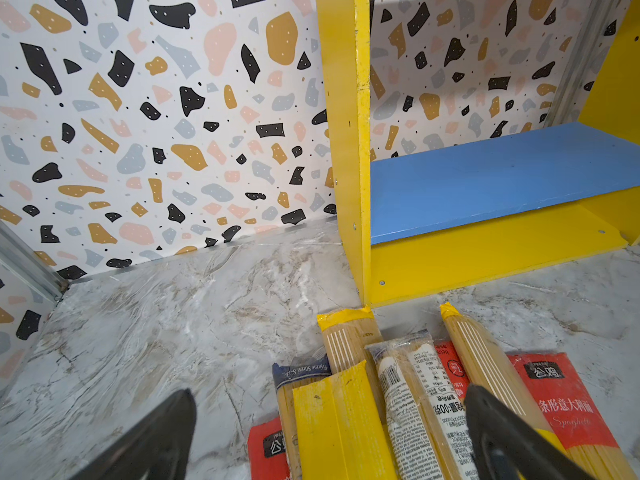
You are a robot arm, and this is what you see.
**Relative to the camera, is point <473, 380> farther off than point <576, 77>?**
No.

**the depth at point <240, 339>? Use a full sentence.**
In this image, the depth of point <240, 339> is roughly 0.434 meters.

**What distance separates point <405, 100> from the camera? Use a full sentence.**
Point <405, 100> appears at a camera distance of 0.564 meters.

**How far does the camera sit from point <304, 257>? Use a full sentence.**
The distance from the camera to point <304, 257> is 0.554 meters.

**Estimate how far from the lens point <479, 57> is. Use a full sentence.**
The distance from the camera to point <479, 57> is 0.547 meters.

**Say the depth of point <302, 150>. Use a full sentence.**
The estimated depth of point <302, 150> from the camera is 0.577 meters.

